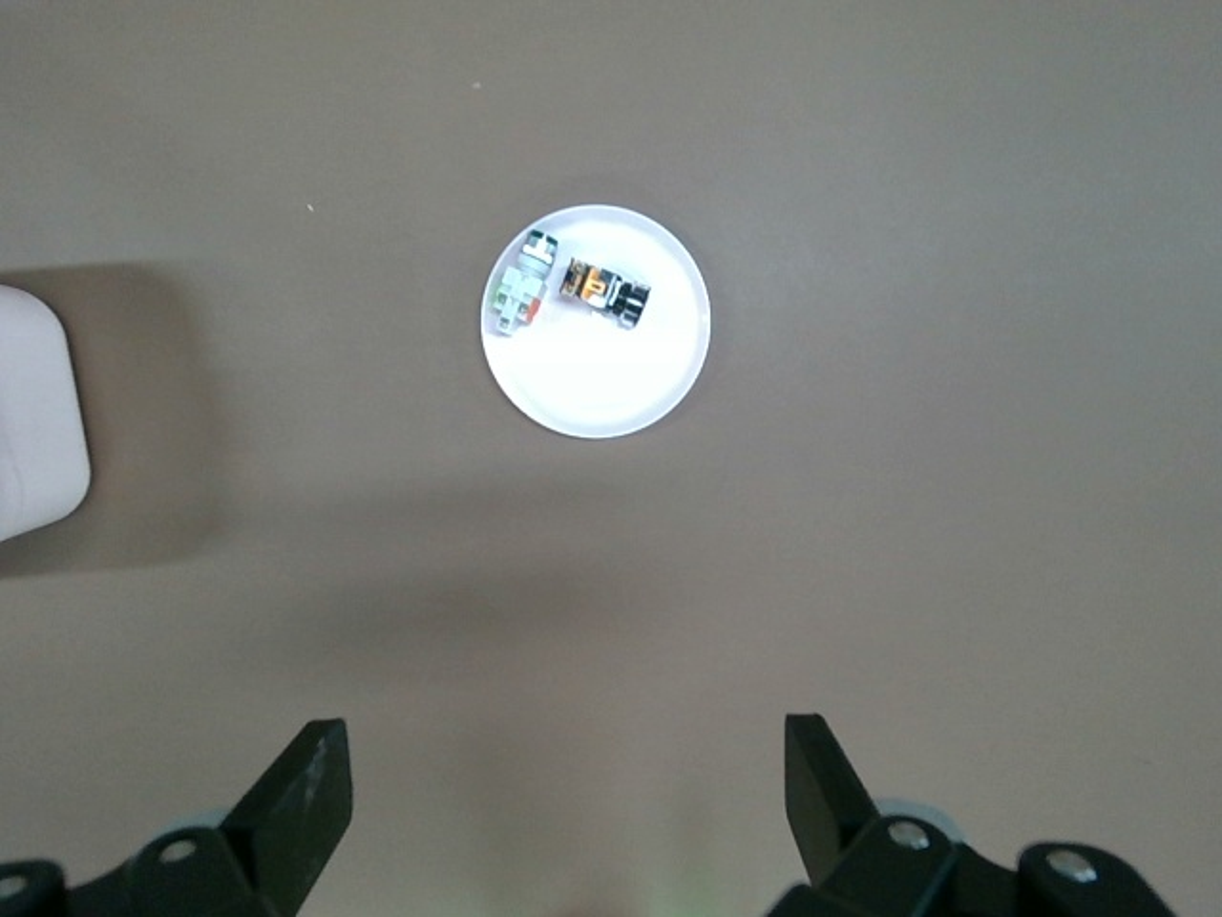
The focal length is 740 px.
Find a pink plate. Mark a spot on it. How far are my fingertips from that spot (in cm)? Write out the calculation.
Where the fingertips would meet: pixel (566, 730), depth ≈ 16.4 cm
Pink plate: pixel (596, 390), depth ≈ 61.5 cm
Ahead = object depth − fingertip depth = 61.5 − 16.4 = 45.1 cm
Right of the fingertips ≈ -0.5 cm
Down from the fingertips ≈ -11.8 cm
Distance = √(ahead² + right² + down²) = √(45.1² + (-0.5)² + (-11.8)²) = 46.6 cm
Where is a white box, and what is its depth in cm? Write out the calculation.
Position in the image: (39, 430)
Edge pixels: (45, 306), (45, 526)
Size in the image = 526 − 306 = 220 px
True size ≈ 17.9 cm
Distance from the camera = focal length × true size ÷ size in the image = 740 × 17.9 ÷ 220 = 60.2 cm
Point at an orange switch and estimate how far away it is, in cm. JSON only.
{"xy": [608, 293], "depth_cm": 57.3}
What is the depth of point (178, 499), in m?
0.638
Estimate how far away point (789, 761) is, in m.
0.144
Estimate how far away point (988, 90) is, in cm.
58.0
